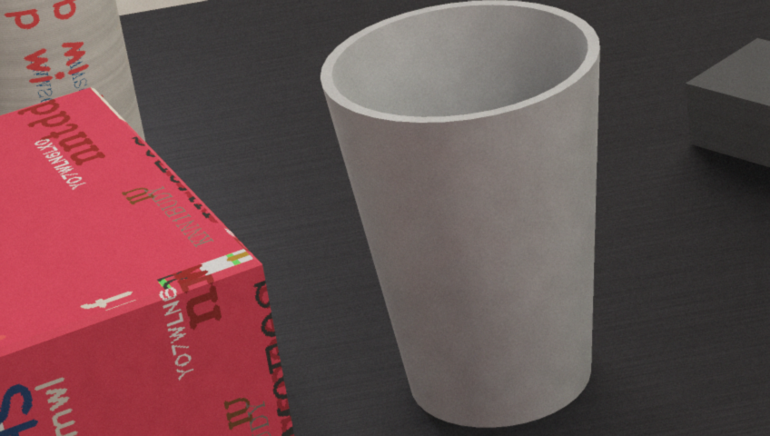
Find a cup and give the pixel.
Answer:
(478, 198)

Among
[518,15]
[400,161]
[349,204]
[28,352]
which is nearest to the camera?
[28,352]

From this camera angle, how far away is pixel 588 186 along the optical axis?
0.565 metres

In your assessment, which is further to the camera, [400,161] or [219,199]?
[219,199]

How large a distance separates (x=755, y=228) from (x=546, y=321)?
0.385ft

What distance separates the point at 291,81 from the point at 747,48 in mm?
175

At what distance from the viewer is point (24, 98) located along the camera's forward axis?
0.689 meters

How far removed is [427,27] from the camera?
0.593m

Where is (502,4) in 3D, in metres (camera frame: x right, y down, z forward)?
(0.032, -0.058, 0.589)

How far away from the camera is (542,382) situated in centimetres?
58.2

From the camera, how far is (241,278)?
0.275 meters

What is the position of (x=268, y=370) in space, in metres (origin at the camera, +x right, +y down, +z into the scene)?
(-0.015, 0.020, 0.283)

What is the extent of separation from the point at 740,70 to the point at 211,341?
18.01 inches

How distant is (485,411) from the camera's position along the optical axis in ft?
1.919

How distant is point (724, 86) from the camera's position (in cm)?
69.9

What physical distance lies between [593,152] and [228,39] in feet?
1.009

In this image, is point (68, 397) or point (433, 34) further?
point (433, 34)

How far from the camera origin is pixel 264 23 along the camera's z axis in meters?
0.853
